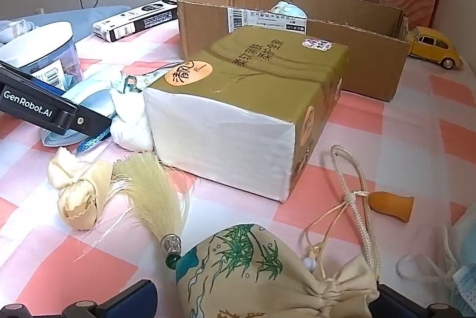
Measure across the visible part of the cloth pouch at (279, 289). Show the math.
Physical size ≈ 7.6 cm
Opposite edges: (179, 301), (376, 278)
Size in the image = √((376 - 179)² + (301 - 278)²) = 198 px
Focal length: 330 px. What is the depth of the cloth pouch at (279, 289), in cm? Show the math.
Distance from the camera = focal length · physical size / size in the image = 330 · 7.6 / 198 = 12.7 cm
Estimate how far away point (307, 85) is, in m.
0.181
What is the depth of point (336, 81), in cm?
22.8
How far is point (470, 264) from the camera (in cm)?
13.2
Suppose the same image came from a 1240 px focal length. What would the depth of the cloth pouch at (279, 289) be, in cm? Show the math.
Distance from the camera = focal length · physical size / size in the image = 1240 · 7.6 / 198 = 47.6 cm
